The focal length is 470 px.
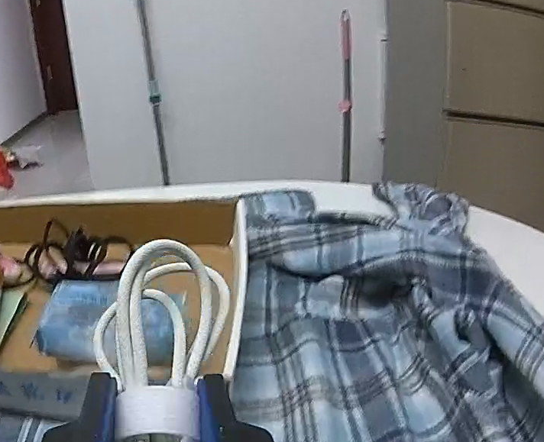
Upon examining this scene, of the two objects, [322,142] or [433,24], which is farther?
[322,142]

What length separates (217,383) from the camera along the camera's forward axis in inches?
4.44

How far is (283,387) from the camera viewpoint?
247 mm

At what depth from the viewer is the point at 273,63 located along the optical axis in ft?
4.425

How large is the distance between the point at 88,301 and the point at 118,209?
0.139 meters

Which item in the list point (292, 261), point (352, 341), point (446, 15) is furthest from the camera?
point (446, 15)

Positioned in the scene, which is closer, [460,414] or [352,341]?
[460,414]

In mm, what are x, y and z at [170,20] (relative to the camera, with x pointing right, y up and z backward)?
(-266, 594, -1269)

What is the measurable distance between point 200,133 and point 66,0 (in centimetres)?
58.9

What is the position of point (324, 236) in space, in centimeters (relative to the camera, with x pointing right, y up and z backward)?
(3.9, -1.1, -34.5)

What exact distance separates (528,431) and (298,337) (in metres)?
0.151

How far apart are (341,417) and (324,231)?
151 mm

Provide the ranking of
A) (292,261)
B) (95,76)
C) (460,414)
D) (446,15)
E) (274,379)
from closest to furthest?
(460,414)
(274,379)
(292,261)
(446,15)
(95,76)

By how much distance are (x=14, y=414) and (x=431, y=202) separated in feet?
1.250

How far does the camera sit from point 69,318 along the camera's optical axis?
0.726 feet

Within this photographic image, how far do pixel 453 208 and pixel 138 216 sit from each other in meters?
0.297

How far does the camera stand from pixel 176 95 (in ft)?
4.488

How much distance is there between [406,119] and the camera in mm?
1234

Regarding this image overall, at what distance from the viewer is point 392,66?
1.298 metres

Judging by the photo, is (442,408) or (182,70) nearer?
(442,408)

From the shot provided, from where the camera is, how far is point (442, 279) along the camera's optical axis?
279 millimetres

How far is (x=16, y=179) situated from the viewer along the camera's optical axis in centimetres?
257.7

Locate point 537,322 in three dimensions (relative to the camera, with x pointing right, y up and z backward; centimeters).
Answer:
(20.4, -6.7, -30.7)
